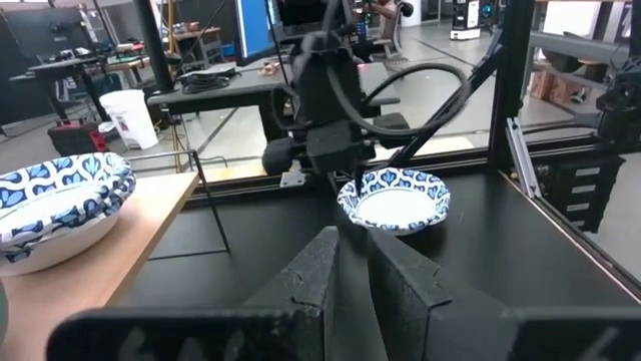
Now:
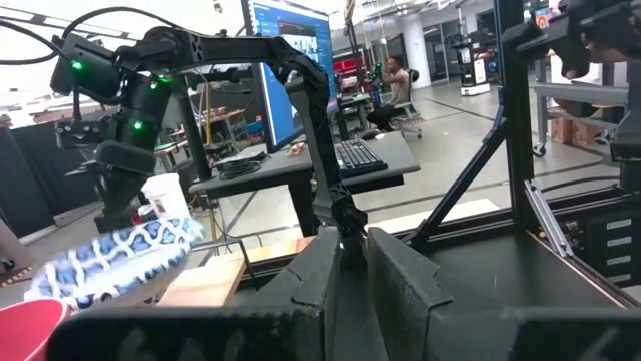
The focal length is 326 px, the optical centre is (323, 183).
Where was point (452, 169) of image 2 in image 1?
[429, 114]
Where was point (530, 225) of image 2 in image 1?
[503, 165]
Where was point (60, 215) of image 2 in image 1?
[10, 125]
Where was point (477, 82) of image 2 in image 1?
[468, 26]
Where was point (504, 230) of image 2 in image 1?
[476, 168]
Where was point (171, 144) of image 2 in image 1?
[135, 58]
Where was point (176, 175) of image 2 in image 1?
[141, 92]
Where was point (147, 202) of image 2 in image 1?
[109, 119]
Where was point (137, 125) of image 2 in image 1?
moved
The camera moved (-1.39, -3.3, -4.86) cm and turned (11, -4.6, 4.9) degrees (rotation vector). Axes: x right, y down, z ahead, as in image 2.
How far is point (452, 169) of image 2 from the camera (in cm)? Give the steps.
In image 1: (429, 114)
Lens distortion: small
Without the rotation = (429, 114) rotated by (-11, 4.6, -4.9) degrees = (452, 167)
Shift in y = 167 − 169 = -2 px, too small to triangulate
Estimated depth ≈ 339.8 cm
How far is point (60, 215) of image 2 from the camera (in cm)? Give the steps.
In image 1: (10, 125)
Lens distortion: small
Without the rotation = (10, 125) rotated by (-11, 4.6, -4.9) degrees = (58, 214)
Shift in x = 58 − 60 = -2 px, too small to triangulate
Estimated depth ≈ 450.4 cm
